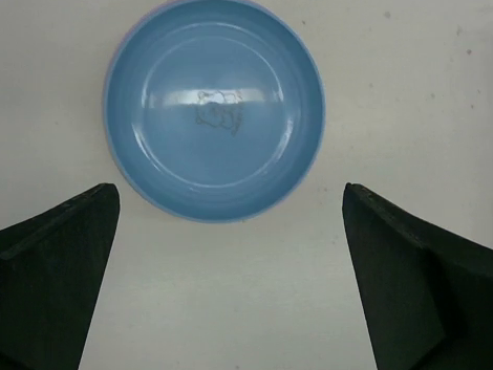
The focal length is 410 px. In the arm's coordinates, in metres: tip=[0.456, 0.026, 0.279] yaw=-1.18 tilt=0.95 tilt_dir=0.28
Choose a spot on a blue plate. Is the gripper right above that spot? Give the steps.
Blue plate: pixel (215, 96)
Where the gripper would land: (200, 180)
Gap right in the picture ≈ 0.014 m
Gap up in the picture ≈ 0.080 m
Picture right, in the arm's axes = (cos(yaw), sin(yaw)) = (cos(-1.18), sin(-1.18)) = (0.381, -0.925)
Picture up, in the arm's axes = (-sin(yaw), cos(yaw)) = (0.925, 0.381)
Move = gap right * picture right + gap up * picture up = 0.014 * (0.381, -0.925) + 0.080 * (0.925, 0.381) = (0.079, 0.018) m
Goal = tip + move = (0.456, 0.026) + (0.079, 0.018) = (0.535, 0.044) m
Length of the move = sqrt(0.079^2 + 0.018^2) = 0.081 m
Lined up (within 0.02 m)? 0.081 >= 0.02, so no
